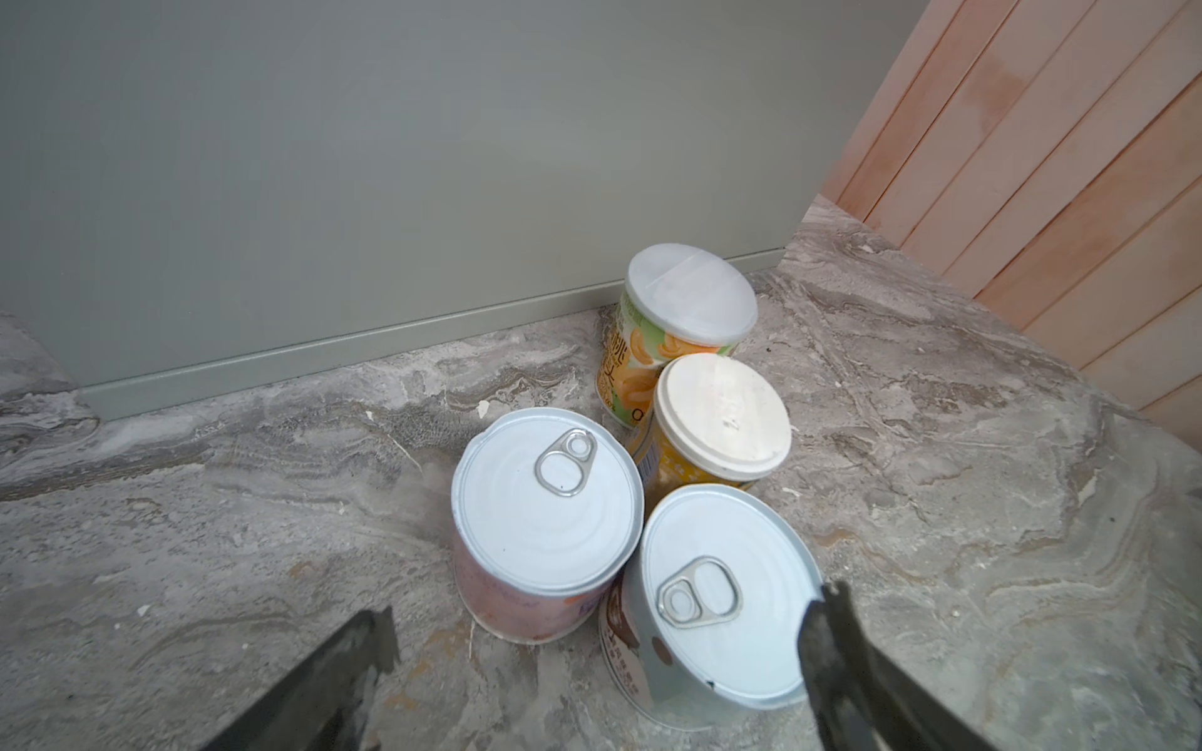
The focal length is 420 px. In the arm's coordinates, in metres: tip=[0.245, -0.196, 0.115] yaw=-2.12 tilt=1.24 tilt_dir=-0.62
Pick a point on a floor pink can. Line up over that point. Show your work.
Floor pink can: at (545, 501)
Going straight down, the gripper lands at: (534, 717)
Error right in the image ≈ -0.007 m (measured in the arm's xy plane; from this camera angle, the point appears right of the landing spot)
Error up in the image ≈ 0.056 m
Image right, in the arm's axes = (cos(yaw), sin(yaw)) = (cos(-2.12), sin(-2.12)) = (-0.522, -0.853)
Image up, in the arm's axes = (-sin(yaw), cos(yaw)) = (0.853, -0.522)
Move = error right × image right + error up × image up = -0.007 × (-0.522, -0.853) + 0.056 × (0.853, -0.522) = (0.051, -0.023) m
New position = tip + move = (0.245, -0.196) + (0.051, -0.023) = (0.296, -0.219) m
Distance to move = √(0.051² + (-0.023)²) = 0.056 m
Lined up before moving (within 0.02 m)? 0.056 ≥ 0.02, so no
